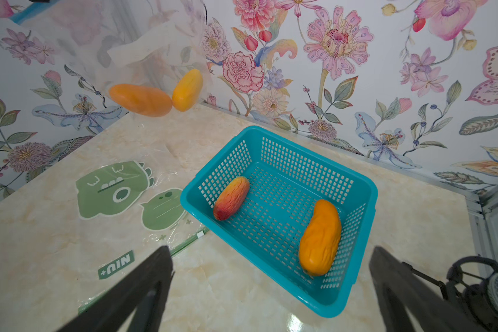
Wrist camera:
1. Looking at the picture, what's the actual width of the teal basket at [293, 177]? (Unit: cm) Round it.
about 36 cm
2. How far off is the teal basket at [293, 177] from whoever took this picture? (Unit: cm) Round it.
about 54 cm
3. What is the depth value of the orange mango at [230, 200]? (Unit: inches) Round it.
about 18 in
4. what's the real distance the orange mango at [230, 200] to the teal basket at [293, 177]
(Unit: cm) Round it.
about 18 cm
